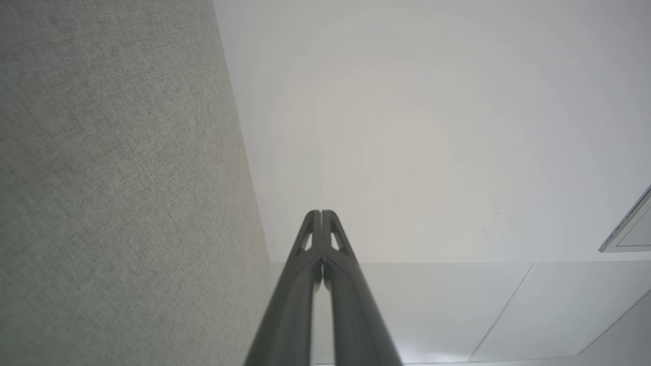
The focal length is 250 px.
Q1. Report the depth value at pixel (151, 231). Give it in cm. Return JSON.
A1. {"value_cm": 18.0}

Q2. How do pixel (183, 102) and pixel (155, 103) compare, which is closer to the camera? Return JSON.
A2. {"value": "pixel (155, 103)"}

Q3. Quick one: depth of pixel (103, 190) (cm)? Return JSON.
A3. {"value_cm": 14.3}

